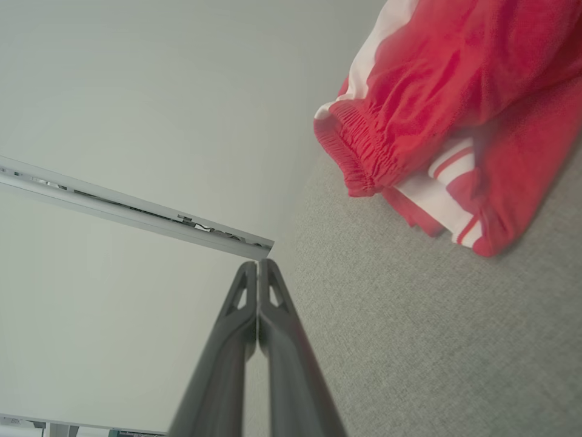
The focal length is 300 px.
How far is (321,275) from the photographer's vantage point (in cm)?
28.5

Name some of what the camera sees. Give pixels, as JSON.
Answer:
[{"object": "garment", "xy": [443, 91]}]

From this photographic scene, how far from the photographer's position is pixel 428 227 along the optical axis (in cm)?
18.4

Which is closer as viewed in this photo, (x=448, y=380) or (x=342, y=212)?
(x=448, y=380)

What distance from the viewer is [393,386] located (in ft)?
0.593

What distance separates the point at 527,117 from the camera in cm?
14.8

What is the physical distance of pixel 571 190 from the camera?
13.7 cm

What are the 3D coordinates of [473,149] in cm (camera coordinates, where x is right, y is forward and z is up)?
(8.8, 15.5, 3.4)

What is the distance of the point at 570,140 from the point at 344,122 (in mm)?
113

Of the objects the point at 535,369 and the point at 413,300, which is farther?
the point at 413,300

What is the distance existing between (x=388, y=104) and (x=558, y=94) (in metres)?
0.075

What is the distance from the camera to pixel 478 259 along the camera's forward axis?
16.3 centimetres

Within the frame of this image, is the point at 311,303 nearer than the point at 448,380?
No

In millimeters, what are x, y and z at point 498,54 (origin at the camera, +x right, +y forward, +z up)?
(87, 133, 69)

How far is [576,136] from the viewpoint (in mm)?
140

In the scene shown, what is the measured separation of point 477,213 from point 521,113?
52mm

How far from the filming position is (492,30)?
13.2 centimetres

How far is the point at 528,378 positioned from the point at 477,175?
8.9cm
